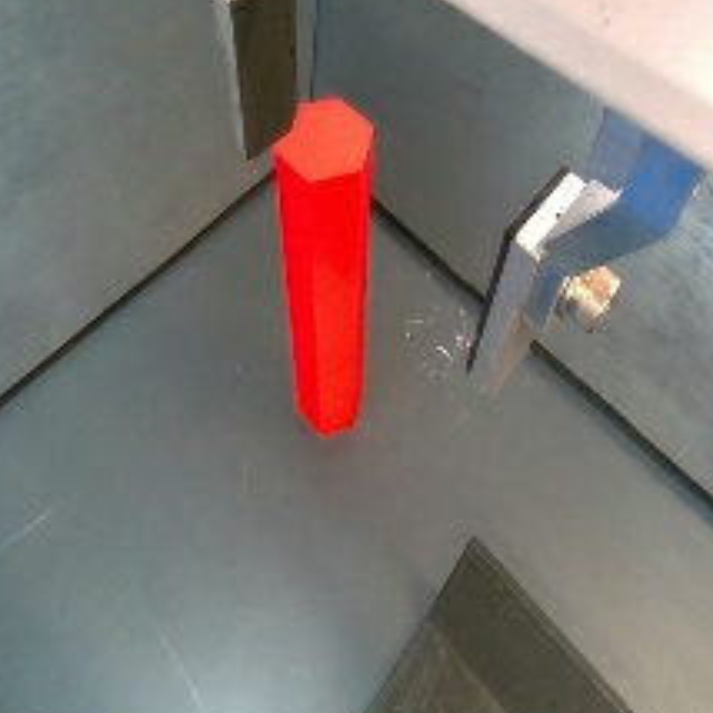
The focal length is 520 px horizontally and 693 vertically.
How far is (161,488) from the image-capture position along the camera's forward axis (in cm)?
30.0

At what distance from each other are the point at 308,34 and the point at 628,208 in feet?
1.240

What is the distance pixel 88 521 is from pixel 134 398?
0.062 metres

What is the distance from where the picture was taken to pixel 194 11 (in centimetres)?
36.4

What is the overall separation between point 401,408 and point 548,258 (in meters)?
0.222

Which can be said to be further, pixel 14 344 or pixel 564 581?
pixel 14 344

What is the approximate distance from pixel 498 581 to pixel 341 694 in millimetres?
87

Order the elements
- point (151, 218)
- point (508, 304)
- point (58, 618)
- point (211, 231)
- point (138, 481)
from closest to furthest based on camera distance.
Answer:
point (508, 304) < point (58, 618) < point (138, 481) < point (151, 218) < point (211, 231)

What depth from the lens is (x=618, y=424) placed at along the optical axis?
0.328 metres

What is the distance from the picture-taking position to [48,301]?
0.324m

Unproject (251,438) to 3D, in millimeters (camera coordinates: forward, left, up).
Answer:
(316, 64, -37)

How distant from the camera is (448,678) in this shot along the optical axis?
25.7 cm

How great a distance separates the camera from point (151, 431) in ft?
1.034

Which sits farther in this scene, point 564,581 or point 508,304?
point 564,581

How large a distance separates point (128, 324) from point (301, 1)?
23.4 centimetres

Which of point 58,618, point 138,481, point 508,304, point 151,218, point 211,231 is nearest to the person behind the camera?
point 508,304

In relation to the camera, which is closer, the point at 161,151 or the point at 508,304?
the point at 508,304

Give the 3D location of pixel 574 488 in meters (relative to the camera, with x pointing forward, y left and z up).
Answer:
(0.309, -0.126, -0.057)

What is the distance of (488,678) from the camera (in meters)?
0.254

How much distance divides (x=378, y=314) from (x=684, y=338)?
18.1 centimetres

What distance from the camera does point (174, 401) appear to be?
0.325 m

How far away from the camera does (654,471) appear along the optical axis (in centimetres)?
31.5

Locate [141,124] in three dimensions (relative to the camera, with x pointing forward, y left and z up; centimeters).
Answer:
(34.9, 14.8, 12.0)
